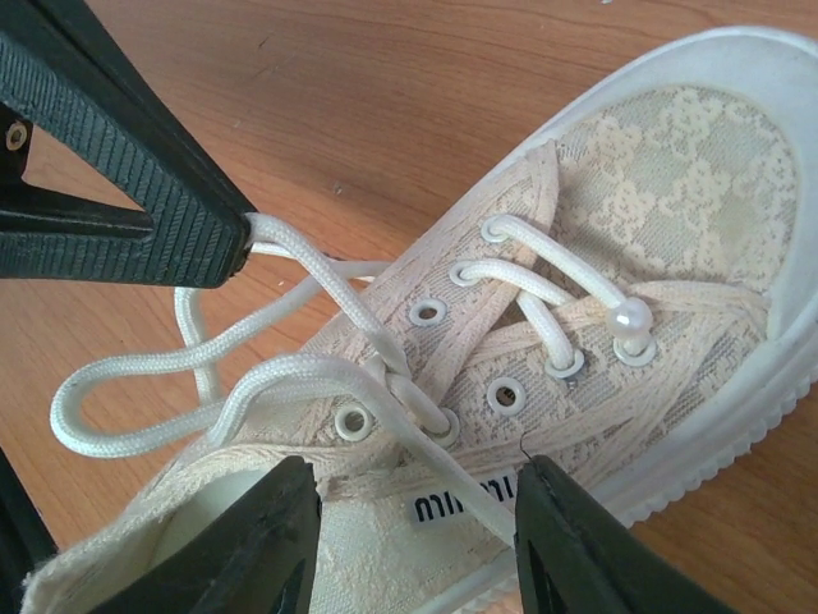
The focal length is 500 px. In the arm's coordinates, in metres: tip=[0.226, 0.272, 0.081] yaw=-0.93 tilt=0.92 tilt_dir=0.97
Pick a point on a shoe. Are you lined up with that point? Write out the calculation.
Shoe: at (606, 312)
Spot straight below the gripper: (438, 487)
Gap right in the image ≈ 0.038 m
Gap up in the image ≈ 0.037 m
Image right, in the arm's axes = (cos(yaw), sin(yaw)) = (cos(-0.93), sin(-0.93)) = (0.598, -0.802)
Image up, in the arm's axes = (-sin(yaw), cos(yaw)) = (0.802, 0.598)
Move = gap right × image right + gap up × image up = 0.038 × (0.598, -0.802) + 0.037 × (0.802, 0.598) = (0.052, -0.008) m
New position = tip + move = (0.226, 0.272) + (0.052, -0.008) = (0.278, 0.264) m
Distance to move = √(0.052² + (-0.008)²) = 0.053 m
Lined up (within 0.02 m)? 0.053 ≥ 0.02, so no
